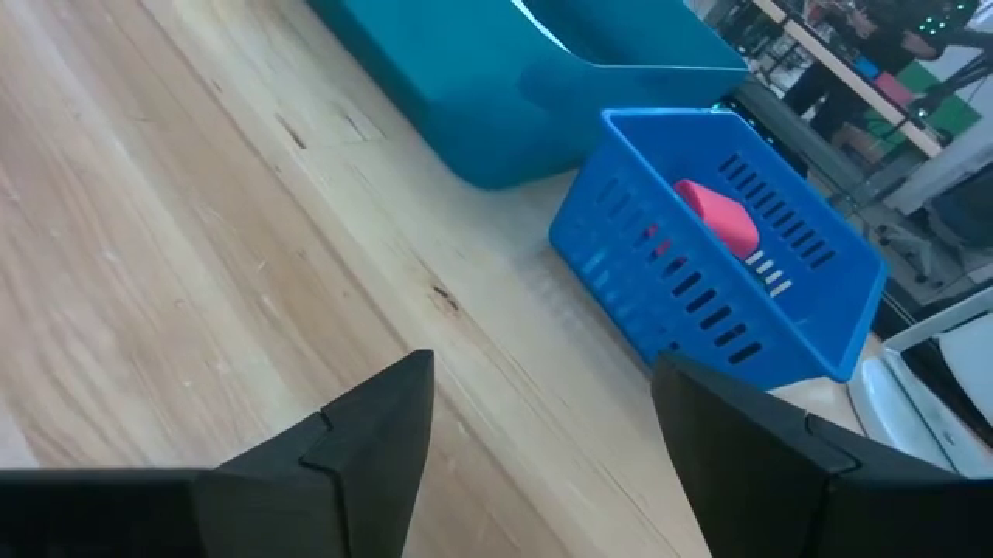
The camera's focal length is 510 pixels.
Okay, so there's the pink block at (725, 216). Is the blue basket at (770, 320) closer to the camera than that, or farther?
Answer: closer
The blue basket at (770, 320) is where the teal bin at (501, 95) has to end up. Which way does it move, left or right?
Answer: right
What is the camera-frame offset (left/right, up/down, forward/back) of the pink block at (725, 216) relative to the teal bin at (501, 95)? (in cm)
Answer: 10.6 right, 3.5 down, 6.0 forward
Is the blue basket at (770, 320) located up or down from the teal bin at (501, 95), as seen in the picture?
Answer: down
